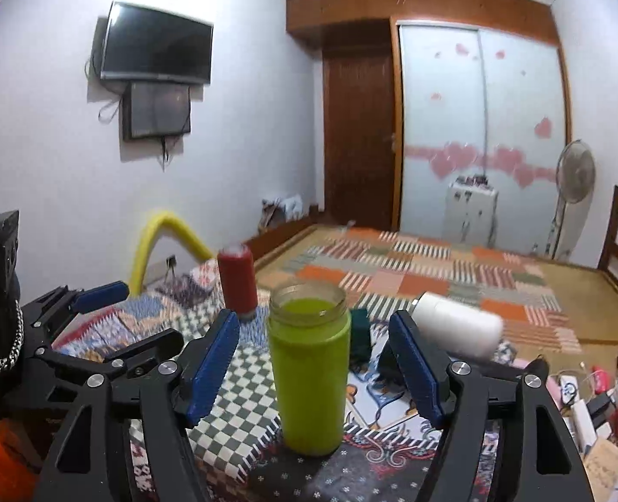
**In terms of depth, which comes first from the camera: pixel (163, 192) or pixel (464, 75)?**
Pixel (163, 192) is closest.

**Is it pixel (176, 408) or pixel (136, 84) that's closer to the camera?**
The nearer one is pixel (176, 408).

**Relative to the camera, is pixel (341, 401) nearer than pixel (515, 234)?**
yes

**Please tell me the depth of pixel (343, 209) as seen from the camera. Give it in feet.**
Estimated at 9.9 feet.

